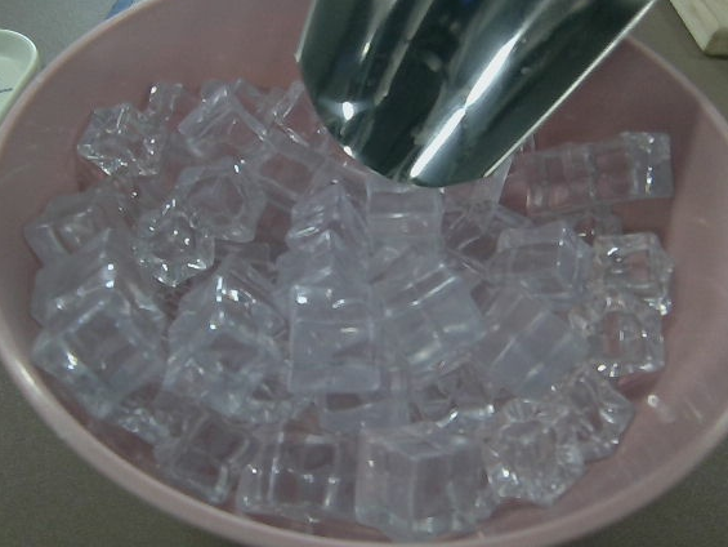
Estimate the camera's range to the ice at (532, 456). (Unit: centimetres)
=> 15.0
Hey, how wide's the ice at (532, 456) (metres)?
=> 0.024
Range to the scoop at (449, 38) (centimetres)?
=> 14.5
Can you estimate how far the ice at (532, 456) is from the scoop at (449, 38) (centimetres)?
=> 10.5
